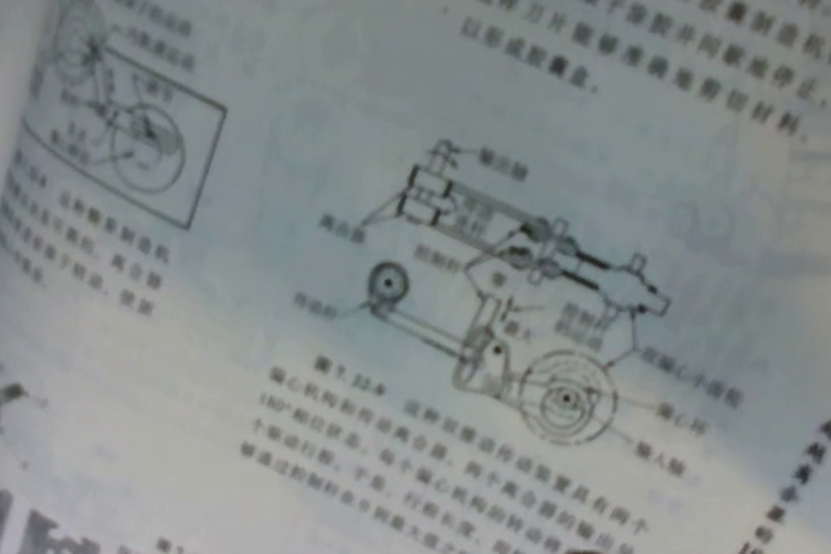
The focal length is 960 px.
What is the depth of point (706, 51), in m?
0.143
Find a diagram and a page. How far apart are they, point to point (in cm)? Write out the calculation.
Diagram: pixel (554, 311), depth ≈ 15.4 cm
Page: pixel (410, 284), depth ≈ 15.9 cm
Gap across the image ≈ 2.4 cm
Depth gap = 15.9 - 15.4 = 0.5 cm
Straight-line distance = sqrt(gap across the image^2 + depth gap^2) = sqrt(2.4^2 + 0.5^2) = 2.5 cm
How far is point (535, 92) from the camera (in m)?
0.148
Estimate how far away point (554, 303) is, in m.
0.154
